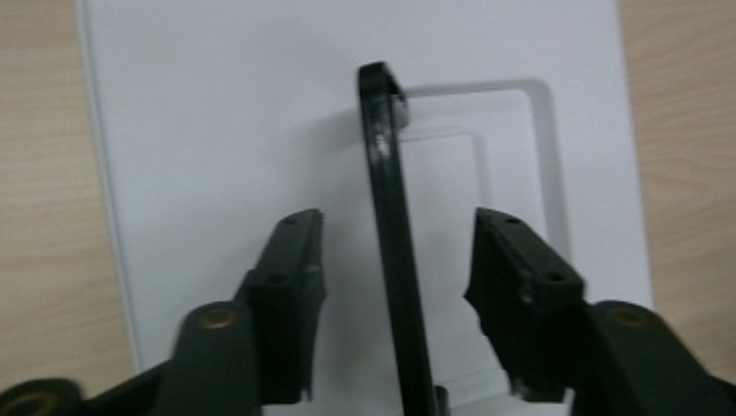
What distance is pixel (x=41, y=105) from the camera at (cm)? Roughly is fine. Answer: About 23 centimeters.
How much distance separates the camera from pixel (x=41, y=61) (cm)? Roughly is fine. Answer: About 23 centimeters.
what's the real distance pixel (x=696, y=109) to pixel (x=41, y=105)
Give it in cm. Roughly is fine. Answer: About 45 centimeters.
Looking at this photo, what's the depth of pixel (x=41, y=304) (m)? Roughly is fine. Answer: About 0.23 meters.
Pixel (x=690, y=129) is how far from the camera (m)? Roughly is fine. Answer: About 0.35 meters.
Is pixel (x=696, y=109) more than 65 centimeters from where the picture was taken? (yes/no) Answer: No.
